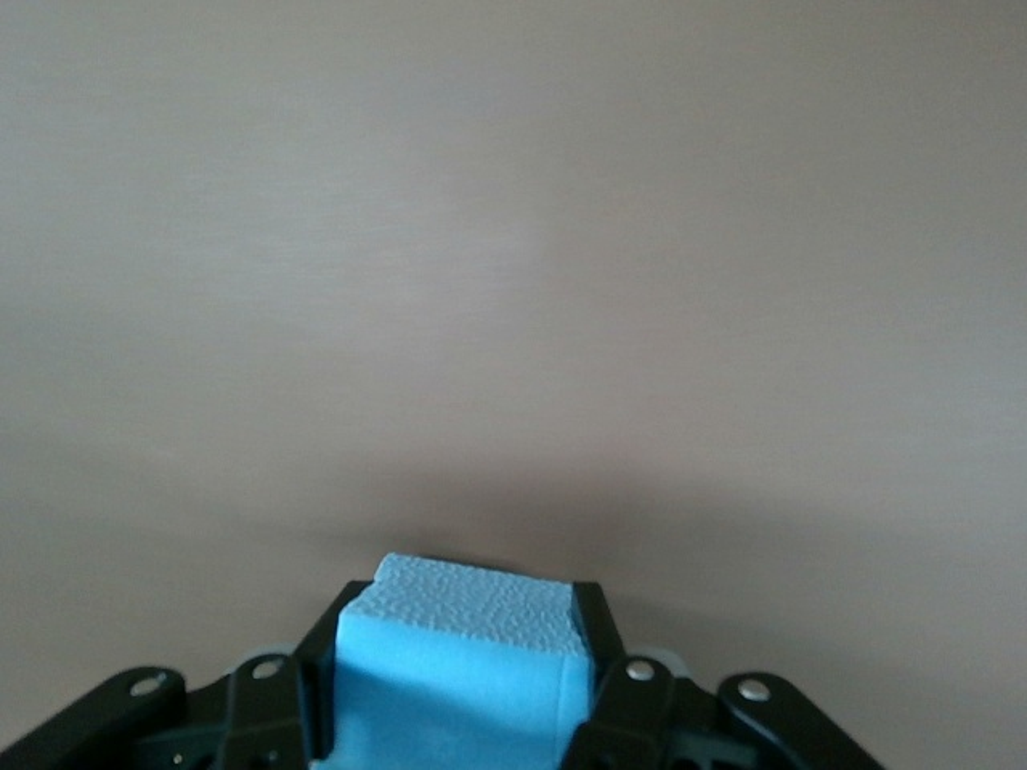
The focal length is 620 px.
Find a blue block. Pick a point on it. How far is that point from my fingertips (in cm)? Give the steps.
Where the fingertips would meet: at (476, 613), depth ≈ 16.4 cm
Blue block: at (466, 666), depth ≈ 12.4 cm
Ahead = object depth - fingertip depth = 12.4 - 16.4 = -4.0 cm
Right of the fingertips ≈ 0.0 cm
Down from the fingertips ≈ -0.4 cm
Total distance = √(ahead² + right² + down²) = √((-4.0)² + 0.0² + (-0.4)²) = 4.0 cm
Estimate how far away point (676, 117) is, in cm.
19.9
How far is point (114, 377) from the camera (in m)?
0.197
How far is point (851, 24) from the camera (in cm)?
20.0
